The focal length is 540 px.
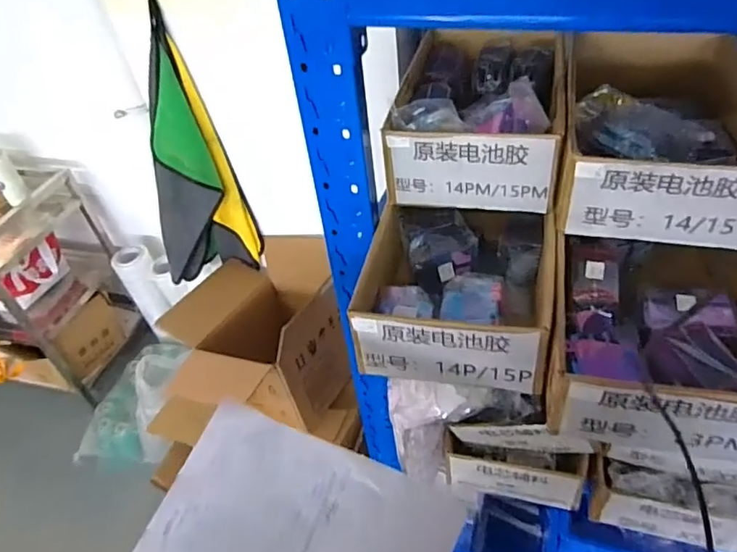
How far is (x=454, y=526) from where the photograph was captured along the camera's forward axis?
51.5cm

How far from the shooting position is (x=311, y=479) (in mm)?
484

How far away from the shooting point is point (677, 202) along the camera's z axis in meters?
0.59

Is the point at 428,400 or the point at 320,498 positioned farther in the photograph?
the point at 428,400

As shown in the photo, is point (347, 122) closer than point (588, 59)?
Yes

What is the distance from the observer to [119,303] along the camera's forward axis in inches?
75.51

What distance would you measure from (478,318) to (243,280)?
897mm

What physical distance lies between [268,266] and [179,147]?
39.2 centimetres

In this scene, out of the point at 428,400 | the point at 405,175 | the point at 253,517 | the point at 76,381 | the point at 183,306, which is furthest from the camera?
the point at 76,381

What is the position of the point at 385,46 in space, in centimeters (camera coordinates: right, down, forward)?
(3.1, -40.9, 95.8)

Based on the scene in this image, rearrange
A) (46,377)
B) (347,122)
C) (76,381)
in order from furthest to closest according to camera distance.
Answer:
1. (46,377)
2. (76,381)
3. (347,122)

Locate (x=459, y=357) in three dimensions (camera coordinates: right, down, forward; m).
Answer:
(0.103, 0.092, 0.604)

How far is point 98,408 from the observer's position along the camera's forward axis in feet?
5.97

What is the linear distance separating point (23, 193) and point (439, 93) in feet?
4.80

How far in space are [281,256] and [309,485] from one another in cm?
101.7

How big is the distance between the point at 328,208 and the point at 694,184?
426mm

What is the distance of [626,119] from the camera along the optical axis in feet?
2.30

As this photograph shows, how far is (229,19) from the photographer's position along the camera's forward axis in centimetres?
131.4

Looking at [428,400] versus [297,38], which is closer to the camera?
[297,38]

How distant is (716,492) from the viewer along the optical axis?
2.572 ft

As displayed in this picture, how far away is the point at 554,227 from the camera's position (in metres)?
0.67

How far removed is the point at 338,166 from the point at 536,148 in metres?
0.24

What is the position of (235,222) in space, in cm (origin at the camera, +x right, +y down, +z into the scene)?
(-33.0, -13.2, 135.0)
